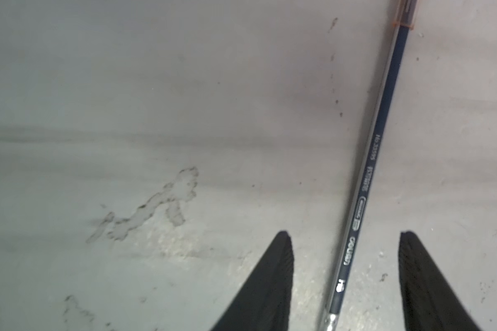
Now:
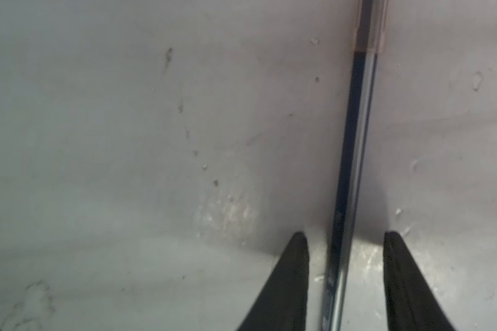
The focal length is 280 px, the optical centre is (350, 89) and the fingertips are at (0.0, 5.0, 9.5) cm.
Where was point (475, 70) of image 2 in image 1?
out of view
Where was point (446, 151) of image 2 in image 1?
[482, 122]
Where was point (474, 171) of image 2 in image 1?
[496, 140]
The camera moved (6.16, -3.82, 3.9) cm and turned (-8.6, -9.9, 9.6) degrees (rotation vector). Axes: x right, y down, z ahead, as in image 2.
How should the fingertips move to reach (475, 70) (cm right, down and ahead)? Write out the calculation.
Same point in image 1: out of view, so can't triangulate
Depth by eye ~ 9.0 cm
Right of the camera = (x - centre x) * depth / focal length = (475 - 350) * 9.0 / 280 = 4.0 cm
Down from the camera = (y - centre y) * depth / focal length = (70 - 89) * 9.0 / 280 = -0.6 cm
From the fingertips = (right, down, depth) - fingertips = (4.0, -0.6, 9.0) - (0.0, 5.0, 9.5) = (4.0, -5.6, -0.5) cm
Between the fingers? no
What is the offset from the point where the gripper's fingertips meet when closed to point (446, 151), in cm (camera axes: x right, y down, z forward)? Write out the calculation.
Same point in image 1: (482, 122)
Lens distortion: small
Without the rotation = (482, 122) rotated by (8.6, 9.9, -9.6) degrees = (547, 52)
Parallax in x = 547 - 446 = 101 px
Pixels from centre = 547 - 350 = 197 px
Depth = (focal length * move right - pixels from centre * move ahead) / parallax = (280 * 6.16 - 197 * 3.9) / 101 = (1724.8 - 768.3) / 101 = 956.5 / 101 = 9.5 cm
Right of the camera ~ 3.2 cm
Down from the camera ~ 1.9 cm
From the fingertips = (right, down, depth) - fingertips = (3.2, 1.9, 9.5) - (0.0, 5.0, 9.5) = (3.2, -3.1, 0.0) cm
Between the fingers? no
